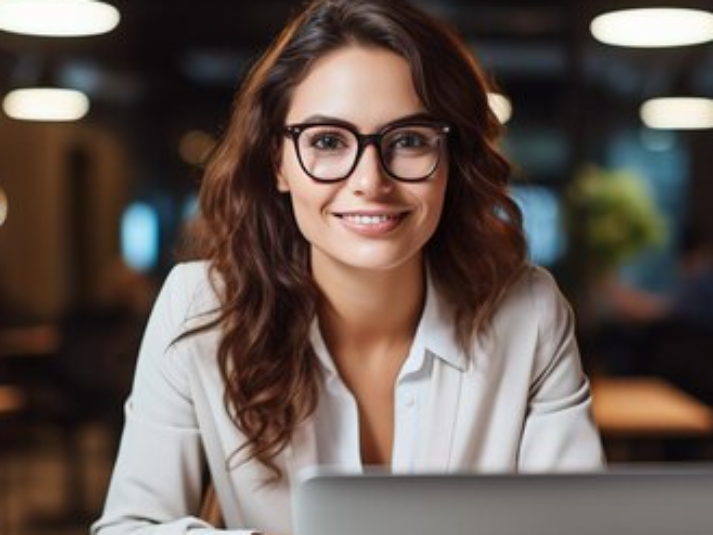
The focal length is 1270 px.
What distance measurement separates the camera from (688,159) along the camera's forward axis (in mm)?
5516

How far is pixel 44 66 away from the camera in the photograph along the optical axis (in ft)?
18.3

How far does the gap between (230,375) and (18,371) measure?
13.5 ft

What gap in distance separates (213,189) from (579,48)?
13.0ft

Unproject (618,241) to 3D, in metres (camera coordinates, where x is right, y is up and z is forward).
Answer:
(1.14, 0.11, 5.52)

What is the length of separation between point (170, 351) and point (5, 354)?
4.02 m

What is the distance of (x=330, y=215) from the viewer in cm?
176

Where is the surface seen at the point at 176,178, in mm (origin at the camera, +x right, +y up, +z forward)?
(-799, 394, 5649)

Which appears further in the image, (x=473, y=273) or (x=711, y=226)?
(x=711, y=226)

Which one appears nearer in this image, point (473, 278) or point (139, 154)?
point (473, 278)

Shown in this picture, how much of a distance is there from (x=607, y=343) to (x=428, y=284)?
3783 mm

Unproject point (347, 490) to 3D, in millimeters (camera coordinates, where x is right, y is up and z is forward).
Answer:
(-7, -177, 1003)

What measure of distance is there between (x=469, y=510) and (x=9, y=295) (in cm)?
486

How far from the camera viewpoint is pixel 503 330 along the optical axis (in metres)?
1.92

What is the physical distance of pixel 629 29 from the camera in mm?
5375

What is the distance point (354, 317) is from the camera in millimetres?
1915

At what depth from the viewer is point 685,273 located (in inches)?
218

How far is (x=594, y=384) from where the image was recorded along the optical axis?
552cm

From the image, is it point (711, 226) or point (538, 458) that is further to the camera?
point (711, 226)

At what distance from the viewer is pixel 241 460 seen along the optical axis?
5.95ft

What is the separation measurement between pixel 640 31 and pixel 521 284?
362cm
